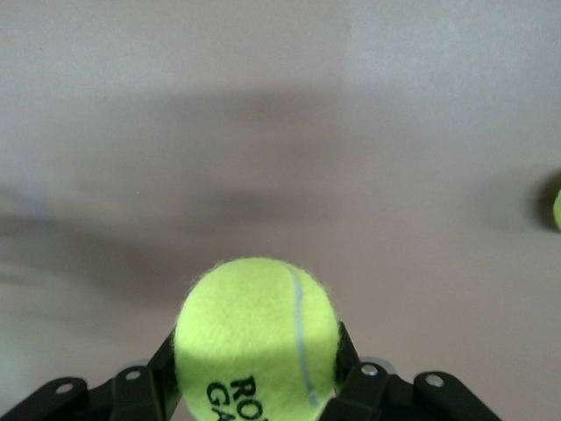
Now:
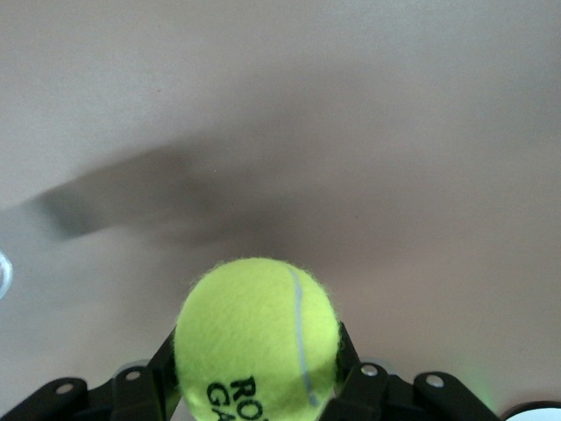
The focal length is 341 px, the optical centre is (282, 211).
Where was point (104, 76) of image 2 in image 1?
[53, 62]
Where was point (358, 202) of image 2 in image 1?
hidden
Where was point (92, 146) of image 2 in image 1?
[18, 121]
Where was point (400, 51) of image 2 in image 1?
[338, 154]
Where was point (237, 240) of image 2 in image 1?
[137, 265]
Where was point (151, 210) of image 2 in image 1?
[60, 205]
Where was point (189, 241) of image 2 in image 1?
[90, 249]
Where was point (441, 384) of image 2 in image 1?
on the gripper
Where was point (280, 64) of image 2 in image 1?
[227, 121]
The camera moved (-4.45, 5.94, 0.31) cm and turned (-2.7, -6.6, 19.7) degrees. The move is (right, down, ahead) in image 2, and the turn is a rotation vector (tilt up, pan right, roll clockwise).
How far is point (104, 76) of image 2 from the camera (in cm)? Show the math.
In image 1: (53, 62)
Lens distortion: small
With the camera's turn undone = (53, 62) rotated by (2.7, 6.6, -19.7) degrees = (66, 130)
Parallax in y = 130 - 76 = 54 px
Pixels from centre = 130 - 211 = -81 px
Depth = (focal length * move down - pixels from centre * move ahead) / parallax = (341 * 5.94 - (-81) * 0.31) / 54 = (2025.54 - (-25.11)) / 54 = 2050.65 / 54 = 38.0 cm
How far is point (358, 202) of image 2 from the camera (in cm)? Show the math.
In image 1: hidden, so can't triangulate
Depth ~ 40.0 cm
